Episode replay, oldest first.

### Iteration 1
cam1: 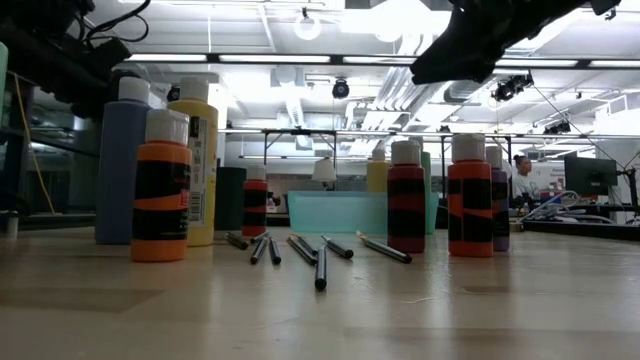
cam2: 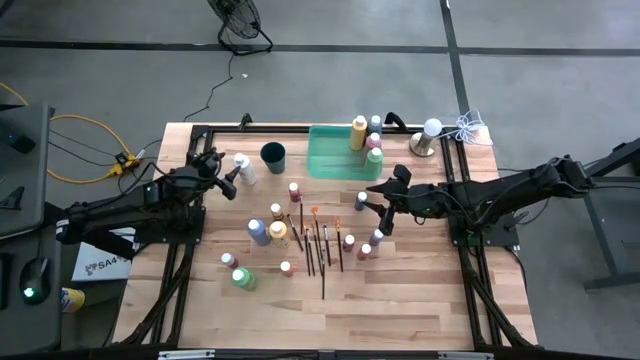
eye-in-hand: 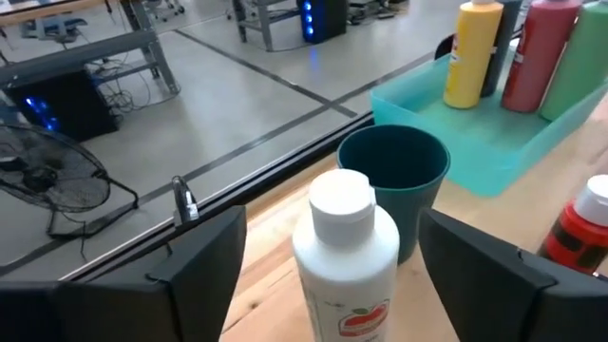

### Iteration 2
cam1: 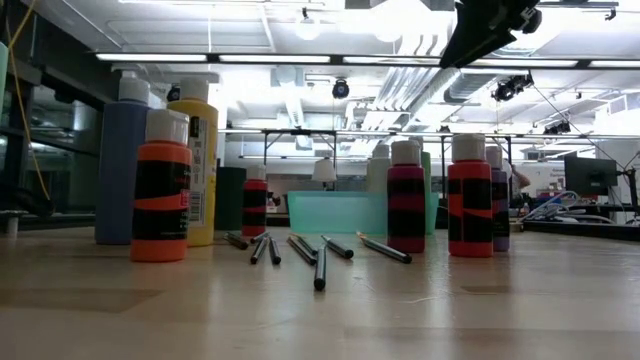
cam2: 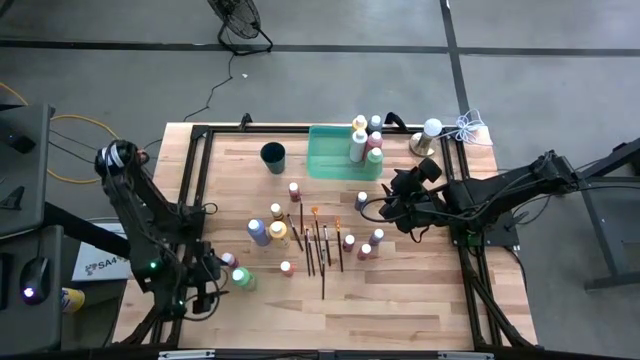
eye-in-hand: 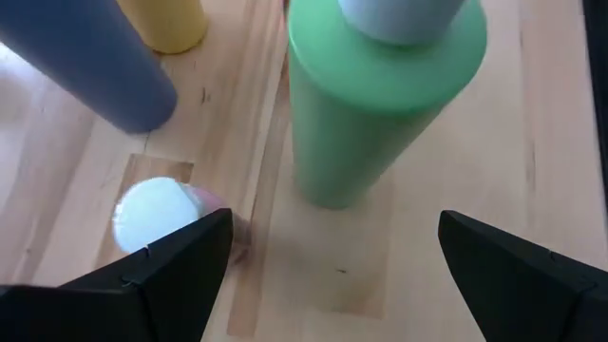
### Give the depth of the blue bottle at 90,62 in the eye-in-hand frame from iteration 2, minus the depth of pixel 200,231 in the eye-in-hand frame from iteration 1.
64 millimeters

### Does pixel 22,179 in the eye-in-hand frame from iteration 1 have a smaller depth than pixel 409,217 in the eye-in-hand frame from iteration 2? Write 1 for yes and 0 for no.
0

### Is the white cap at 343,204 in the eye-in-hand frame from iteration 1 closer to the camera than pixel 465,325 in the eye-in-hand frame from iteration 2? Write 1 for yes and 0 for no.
1

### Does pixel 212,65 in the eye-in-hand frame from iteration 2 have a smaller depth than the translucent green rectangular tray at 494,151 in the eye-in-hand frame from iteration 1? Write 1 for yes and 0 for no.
1

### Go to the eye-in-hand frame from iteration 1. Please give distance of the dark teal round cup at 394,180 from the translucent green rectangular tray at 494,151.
96 millimeters

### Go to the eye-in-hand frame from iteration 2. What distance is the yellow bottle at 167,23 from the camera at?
206 millimeters

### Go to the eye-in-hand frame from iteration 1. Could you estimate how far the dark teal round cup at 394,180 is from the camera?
278 millimeters

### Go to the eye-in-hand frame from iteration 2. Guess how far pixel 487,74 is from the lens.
238 millimeters

